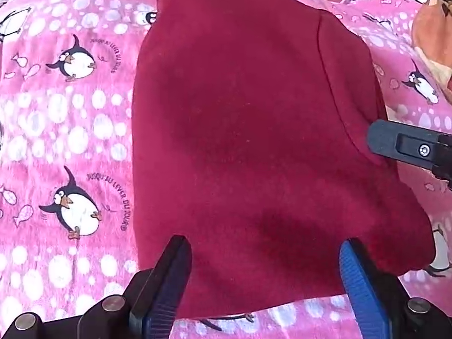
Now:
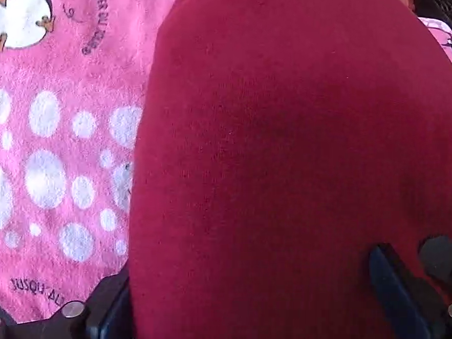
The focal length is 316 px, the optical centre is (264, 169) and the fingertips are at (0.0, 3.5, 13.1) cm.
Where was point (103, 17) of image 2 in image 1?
[118, 56]
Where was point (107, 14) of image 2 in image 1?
[120, 54]
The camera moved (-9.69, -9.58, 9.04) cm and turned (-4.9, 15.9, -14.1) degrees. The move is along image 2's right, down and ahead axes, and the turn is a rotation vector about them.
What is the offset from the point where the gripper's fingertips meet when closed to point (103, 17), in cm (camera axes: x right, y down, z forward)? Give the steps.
Same point in image 1: (118, 56)
Lens distortion: too large to triangulate
Estimated depth ~ 11.1 cm
Right of the camera ~ -6.9 cm
Down from the camera ~ -6.5 cm
From the fingertips = (right, down, depth) - fingertips = (-6.9, -6.5, 11.1) - (0.0, 3.5, 13.1) = (-6.9, -10.0, -2.0) cm
If I closed now, would that point be between the fingertips? no
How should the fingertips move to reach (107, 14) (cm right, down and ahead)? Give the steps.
Same point in image 1: (120, 54)
Lens distortion: too large to triangulate
Estimated depth ~ 11.3 cm
Right of the camera ~ -6.8 cm
Down from the camera ~ -6.7 cm
From the fingertips = (right, down, depth) - fingertips = (-6.8, -6.7, 11.3) - (0.0, 3.5, 13.1) = (-6.8, -10.2, -1.8) cm
If I closed now, would that point be between the fingertips? no
